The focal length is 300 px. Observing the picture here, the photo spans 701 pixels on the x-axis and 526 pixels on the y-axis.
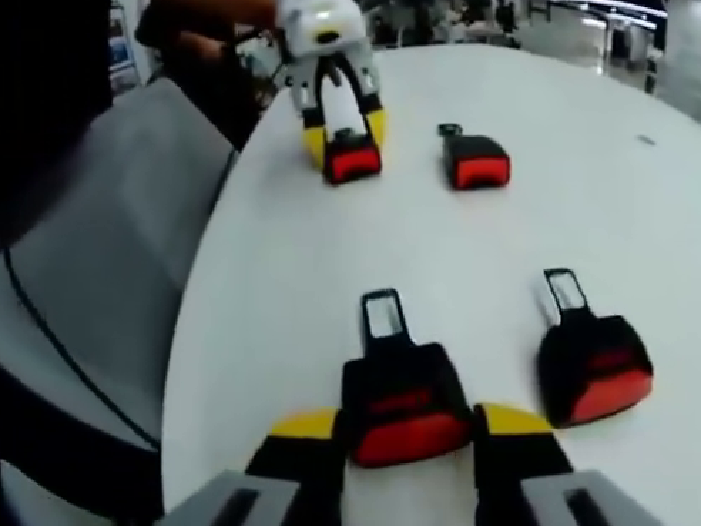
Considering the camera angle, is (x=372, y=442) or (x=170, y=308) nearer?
(x=372, y=442)

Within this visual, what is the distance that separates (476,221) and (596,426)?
0.16 metres

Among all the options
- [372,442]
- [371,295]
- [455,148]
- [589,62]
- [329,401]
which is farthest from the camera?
[589,62]

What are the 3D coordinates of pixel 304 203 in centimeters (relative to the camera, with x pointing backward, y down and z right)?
(-27.7, -5.6, -4.4)

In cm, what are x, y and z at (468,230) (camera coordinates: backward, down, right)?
(-20.3, -2.4, 8.3)

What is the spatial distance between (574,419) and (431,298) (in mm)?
104

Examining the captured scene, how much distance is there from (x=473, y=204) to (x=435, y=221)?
0.04 meters

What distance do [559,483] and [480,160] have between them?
0.22m

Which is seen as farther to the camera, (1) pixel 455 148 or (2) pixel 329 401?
(1) pixel 455 148

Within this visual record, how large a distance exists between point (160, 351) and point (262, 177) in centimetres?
23.1

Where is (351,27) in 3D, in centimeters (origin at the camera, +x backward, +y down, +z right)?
(-21.7, -21.8, -0.9)

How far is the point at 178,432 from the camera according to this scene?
0.14m

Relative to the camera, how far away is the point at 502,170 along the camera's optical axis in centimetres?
21.4

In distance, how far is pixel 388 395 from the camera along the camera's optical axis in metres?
0.11

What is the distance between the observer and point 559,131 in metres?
0.30

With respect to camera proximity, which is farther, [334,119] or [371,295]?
[334,119]

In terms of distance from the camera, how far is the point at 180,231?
28.0 cm

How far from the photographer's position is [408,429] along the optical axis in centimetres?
9.6

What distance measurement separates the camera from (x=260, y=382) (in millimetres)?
155

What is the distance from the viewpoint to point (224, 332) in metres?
0.19

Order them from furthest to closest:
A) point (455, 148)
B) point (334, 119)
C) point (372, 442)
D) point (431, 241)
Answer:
point (334, 119), point (455, 148), point (431, 241), point (372, 442)

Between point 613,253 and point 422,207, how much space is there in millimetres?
155

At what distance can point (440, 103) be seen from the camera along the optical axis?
43.2 centimetres
